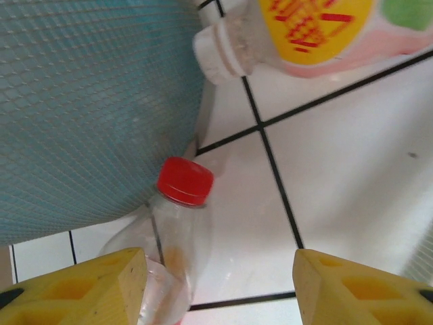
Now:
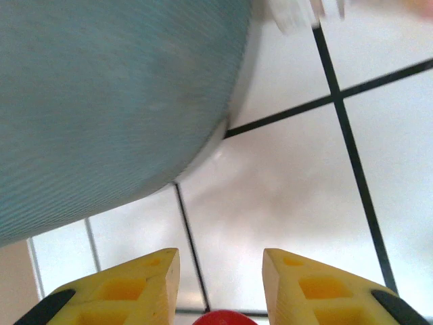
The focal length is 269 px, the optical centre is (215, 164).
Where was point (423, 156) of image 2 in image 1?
[314, 163]
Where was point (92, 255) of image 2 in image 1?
hidden
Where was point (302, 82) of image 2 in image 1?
[238, 117]
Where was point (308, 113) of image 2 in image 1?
[242, 138]
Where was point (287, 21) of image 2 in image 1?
[215, 78]
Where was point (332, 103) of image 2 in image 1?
[257, 131]
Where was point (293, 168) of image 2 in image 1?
[234, 178]
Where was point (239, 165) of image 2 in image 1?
hidden
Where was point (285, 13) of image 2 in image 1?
[212, 74]
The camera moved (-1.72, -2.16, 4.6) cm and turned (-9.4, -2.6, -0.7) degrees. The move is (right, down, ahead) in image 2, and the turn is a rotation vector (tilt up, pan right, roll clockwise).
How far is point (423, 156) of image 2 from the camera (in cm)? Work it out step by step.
Same point in image 1: (314, 163)
Lens distortion: small
With the camera's turn undone = (314, 163) rotated by (9.4, 2.6, 0.7) degrees = (330, 119)
Disparity in x = 330 - 423 = -93 px
Pixels from centre = 330 - 215 = 115 px
Depth = (focal length * move right - pixels from centre * move ahead) / disparity = (269 * (-1.72) - 115 * 4.6) / (-93) = (-462.68 - 529) / (-93) = -991.68 / (-93) = 10.7 cm
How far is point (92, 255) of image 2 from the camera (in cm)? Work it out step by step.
Same point in image 1: hidden, so can't triangulate
Depth by eye ≈ 21.9 cm
